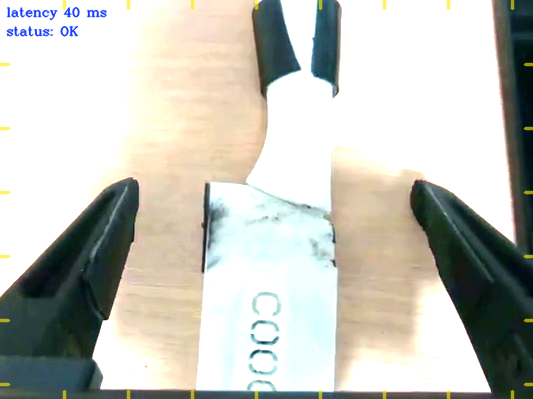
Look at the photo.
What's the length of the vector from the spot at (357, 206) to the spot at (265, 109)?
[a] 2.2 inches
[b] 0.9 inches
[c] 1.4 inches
[a]

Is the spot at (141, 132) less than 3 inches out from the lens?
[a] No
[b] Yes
[a]

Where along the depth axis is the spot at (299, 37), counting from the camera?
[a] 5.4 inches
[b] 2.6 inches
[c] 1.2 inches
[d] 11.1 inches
[a]

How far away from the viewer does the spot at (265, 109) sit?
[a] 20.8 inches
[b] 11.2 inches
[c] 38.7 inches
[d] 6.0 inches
[d]

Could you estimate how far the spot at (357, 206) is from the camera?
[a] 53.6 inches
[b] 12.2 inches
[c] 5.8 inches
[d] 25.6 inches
[c]

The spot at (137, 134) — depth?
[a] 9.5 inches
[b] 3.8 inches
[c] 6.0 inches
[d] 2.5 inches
[c]

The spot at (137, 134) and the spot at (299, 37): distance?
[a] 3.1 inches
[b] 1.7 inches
[a]

